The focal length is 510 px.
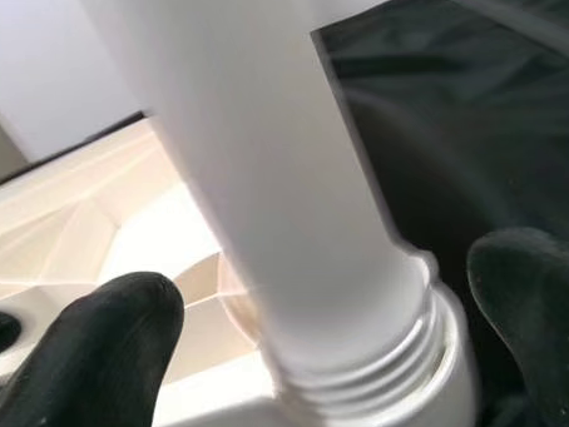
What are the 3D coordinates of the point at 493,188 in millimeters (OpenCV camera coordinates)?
(103, -12, 252)

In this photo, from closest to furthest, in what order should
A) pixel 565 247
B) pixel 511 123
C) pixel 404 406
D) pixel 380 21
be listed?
1. pixel 565 247
2. pixel 404 406
3. pixel 511 123
4. pixel 380 21

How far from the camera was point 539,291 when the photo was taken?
80 millimetres

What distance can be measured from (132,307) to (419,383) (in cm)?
8.7

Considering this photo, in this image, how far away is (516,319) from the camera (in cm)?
8.5

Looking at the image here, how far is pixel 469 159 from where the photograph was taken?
283 mm

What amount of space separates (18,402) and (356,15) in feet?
1.90

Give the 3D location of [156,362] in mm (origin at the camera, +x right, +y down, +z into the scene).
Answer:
(-22, 26, 87)

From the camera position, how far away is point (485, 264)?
9.6 cm

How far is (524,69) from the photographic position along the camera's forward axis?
38.0cm

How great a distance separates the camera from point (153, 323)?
8.8 centimetres

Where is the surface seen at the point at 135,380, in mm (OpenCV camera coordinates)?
(-23, 26, 78)

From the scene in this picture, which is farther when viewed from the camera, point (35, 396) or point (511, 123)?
point (511, 123)

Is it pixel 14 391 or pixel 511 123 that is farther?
pixel 511 123

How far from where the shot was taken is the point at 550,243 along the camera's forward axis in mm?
89

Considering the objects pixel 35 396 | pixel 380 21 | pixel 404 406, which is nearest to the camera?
pixel 35 396

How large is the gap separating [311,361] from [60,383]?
8.7 centimetres

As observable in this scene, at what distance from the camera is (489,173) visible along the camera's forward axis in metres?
0.27

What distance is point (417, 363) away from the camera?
0.446ft

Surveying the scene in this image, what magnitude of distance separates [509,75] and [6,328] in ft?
1.19

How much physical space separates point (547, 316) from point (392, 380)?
66 millimetres

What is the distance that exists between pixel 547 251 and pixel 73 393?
0.08m

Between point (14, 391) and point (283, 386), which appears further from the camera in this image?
point (283, 386)
